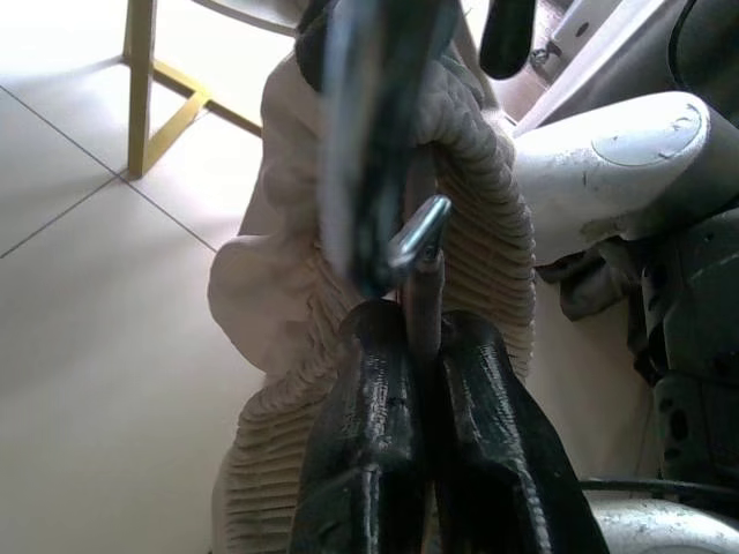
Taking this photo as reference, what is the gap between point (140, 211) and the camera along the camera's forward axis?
807 mm

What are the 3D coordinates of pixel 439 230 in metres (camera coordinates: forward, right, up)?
(0.080, 0.012, 0.008)

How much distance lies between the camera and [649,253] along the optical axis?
25.4cm

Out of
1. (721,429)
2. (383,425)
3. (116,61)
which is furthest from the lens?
(116,61)

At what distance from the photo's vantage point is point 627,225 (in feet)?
0.814

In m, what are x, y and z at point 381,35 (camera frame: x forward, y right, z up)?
(0.079, 0.002, 0.041)

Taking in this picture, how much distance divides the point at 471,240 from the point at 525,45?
0.158ft

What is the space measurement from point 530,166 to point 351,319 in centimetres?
21.1

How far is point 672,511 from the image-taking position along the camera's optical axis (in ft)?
0.551

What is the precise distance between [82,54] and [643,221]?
100.4 centimetres

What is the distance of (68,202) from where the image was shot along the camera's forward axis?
2.551ft

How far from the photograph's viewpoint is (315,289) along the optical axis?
0.441 ft

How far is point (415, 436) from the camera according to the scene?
0.063 m

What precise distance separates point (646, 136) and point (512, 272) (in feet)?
0.538

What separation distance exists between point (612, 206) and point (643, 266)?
0.042m

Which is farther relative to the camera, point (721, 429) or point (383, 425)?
point (721, 429)

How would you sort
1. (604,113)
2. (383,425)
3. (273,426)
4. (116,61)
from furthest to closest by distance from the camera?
(116,61)
(604,113)
(273,426)
(383,425)

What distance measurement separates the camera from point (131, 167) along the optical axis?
0.822m

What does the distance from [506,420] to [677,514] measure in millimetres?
152

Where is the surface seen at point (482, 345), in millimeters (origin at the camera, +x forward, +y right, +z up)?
(75, 18, -11)

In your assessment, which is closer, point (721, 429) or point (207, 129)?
point (721, 429)

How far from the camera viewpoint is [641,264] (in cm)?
26.0

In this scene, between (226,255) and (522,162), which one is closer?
(226,255)
